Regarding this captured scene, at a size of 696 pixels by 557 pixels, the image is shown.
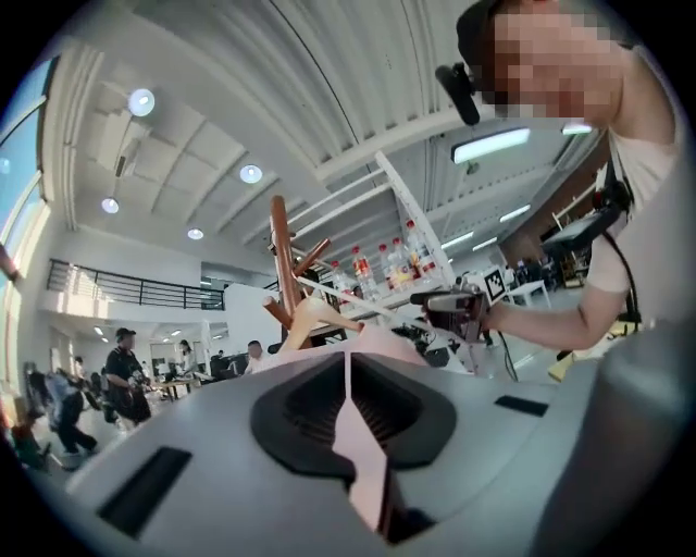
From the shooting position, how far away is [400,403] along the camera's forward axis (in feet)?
0.202

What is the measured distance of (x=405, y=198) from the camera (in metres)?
0.543

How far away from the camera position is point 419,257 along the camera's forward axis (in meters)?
0.556

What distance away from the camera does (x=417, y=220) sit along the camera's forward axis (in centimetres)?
51.8

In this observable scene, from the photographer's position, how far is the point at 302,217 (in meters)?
0.723

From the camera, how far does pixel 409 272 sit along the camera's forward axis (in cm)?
56.4

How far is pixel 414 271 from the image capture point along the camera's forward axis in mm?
569

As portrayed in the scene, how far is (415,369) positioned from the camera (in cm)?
7.5
